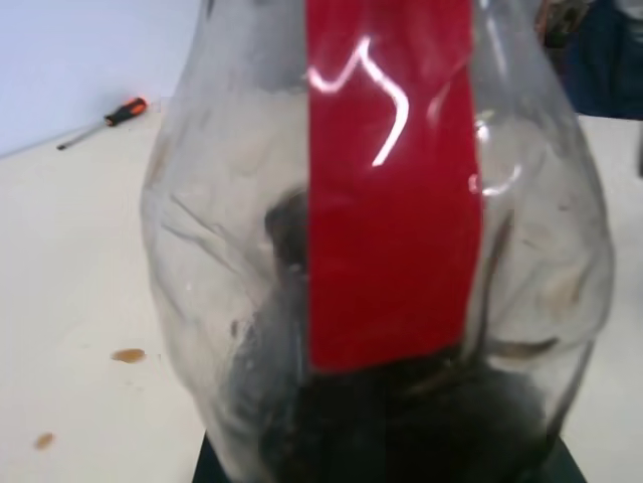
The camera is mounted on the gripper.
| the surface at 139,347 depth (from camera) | 26.3 cm |
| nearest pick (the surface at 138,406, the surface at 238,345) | the surface at 238,345 |
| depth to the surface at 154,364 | 25.1 cm |
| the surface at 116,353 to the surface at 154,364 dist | 3.0 cm |
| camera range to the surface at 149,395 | 23.3 cm |
